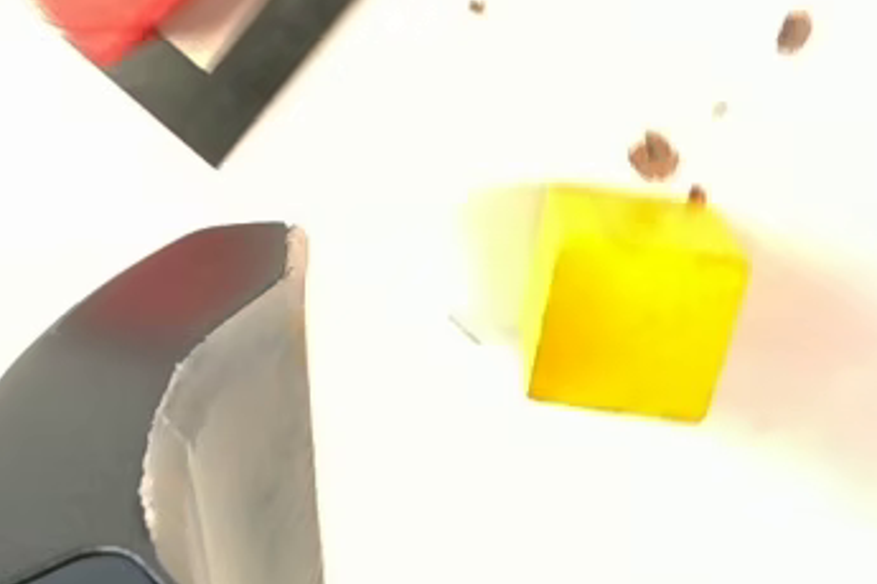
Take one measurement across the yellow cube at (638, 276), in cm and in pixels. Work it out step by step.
Physical size ≈ 5.1 cm
Endpoints: (618, 409), (650, 198)
Size in pixels = √((650 - 618)² + (409 - 198)²) = 213 px
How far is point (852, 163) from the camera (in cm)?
23.1
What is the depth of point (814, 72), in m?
0.224
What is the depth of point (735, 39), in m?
0.224
